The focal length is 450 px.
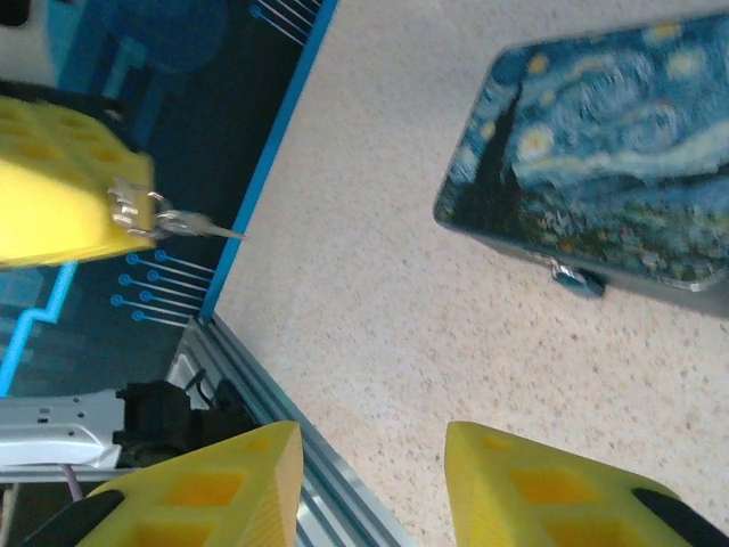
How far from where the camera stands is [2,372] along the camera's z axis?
2.151 feet

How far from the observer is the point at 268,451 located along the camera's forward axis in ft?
0.251

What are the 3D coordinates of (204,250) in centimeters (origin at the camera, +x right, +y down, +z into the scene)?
(-28.4, -4.9, 78.2)

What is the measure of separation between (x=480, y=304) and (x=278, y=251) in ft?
1.153

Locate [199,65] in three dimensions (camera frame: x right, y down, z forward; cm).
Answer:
(-26.2, -33.5, 69.7)

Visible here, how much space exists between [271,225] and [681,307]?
1.742ft

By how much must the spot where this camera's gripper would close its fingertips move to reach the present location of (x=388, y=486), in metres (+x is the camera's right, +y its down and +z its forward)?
(0.017, 0.137, 0.273)

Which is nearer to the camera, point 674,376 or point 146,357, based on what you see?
point 674,376

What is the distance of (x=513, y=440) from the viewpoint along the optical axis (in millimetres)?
80

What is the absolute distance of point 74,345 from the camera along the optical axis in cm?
70.6

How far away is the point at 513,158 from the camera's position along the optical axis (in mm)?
270

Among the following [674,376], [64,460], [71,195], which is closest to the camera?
[71,195]

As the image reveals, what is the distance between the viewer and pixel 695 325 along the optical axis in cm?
24.1

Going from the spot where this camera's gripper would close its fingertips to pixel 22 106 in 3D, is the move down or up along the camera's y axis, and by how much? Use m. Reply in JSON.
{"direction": "up", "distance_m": 0.090}

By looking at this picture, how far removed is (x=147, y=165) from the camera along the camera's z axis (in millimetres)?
151

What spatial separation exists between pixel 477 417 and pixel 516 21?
1.148 feet

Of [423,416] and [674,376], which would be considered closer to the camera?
[674,376]

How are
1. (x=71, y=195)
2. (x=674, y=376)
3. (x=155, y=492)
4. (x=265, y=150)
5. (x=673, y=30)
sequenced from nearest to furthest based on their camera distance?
(x=155, y=492), (x=71, y=195), (x=673, y=30), (x=674, y=376), (x=265, y=150)

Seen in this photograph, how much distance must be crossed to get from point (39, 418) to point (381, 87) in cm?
50.1

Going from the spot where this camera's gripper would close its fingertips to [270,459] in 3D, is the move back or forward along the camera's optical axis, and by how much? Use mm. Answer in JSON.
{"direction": "back", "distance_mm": 19}

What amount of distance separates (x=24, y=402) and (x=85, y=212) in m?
0.398

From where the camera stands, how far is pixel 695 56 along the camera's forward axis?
207mm

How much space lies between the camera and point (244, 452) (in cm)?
7.6

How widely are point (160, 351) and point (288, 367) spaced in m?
0.383

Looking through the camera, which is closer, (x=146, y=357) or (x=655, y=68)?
(x=655, y=68)

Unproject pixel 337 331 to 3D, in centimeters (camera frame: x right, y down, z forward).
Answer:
(-3.0, 5.6, 47.4)

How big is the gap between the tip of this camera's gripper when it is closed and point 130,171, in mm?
115
